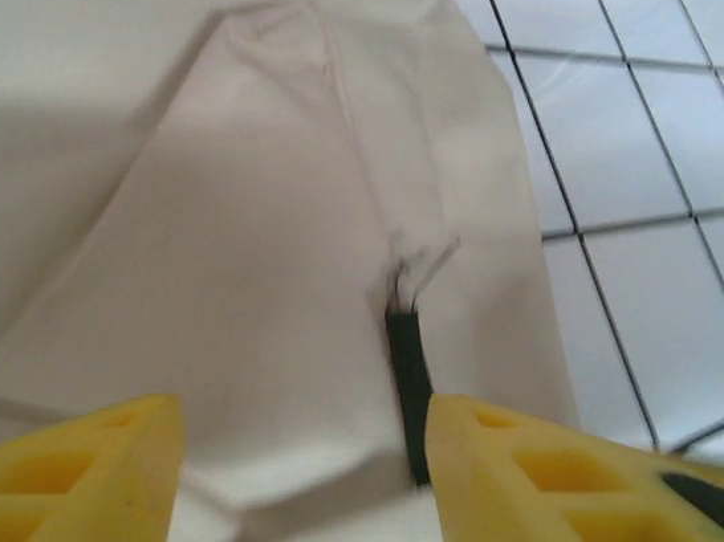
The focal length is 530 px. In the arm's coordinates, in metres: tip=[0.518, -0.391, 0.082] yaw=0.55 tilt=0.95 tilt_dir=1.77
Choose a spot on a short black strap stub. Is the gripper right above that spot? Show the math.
Short black strap stub: pixel (409, 390)
Where the gripper would land: (226, 426)
Gap right in the image ≈ 0.056 m
Gap up in the image ≈ 0.011 m
Image right, in the arm's axes = (cos(yaw), sin(yaw)) = (cos(0.55), sin(0.55)) = (0.853, 0.523)
Image up, in the arm's axes = (-sin(yaw), cos(yaw)) = (-0.523, 0.853)
Move = gap right × image right + gap up × image up = 0.056 × (0.853, 0.523) + 0.011 × (-0.523, 0.853) = (0.042, 0.039) m
New position = tip + move = (0.518, -0.391) + (0.042, 0.039) = (0.560, -0.352) m
Length of the move = √(0.042² + 0.039²) = 0.057 m
Lined up (within 0.02 m)? 0.057 ≥ 0.02, so no
